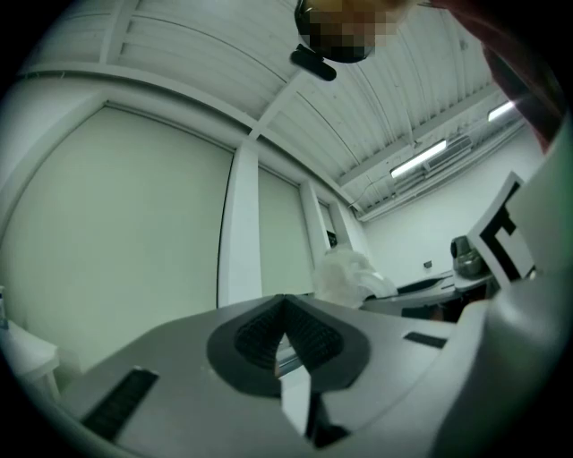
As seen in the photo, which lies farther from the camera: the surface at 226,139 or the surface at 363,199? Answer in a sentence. The surface at 363,199 is further away.
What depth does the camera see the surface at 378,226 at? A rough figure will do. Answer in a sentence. I'd estimate 3.2 m.
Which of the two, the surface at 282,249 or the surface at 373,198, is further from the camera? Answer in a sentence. I'd go with the surface at 373,198.
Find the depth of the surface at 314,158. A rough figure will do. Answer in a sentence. The depth is 2.0 m.
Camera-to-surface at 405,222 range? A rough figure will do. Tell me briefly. Close to 2.7 m.
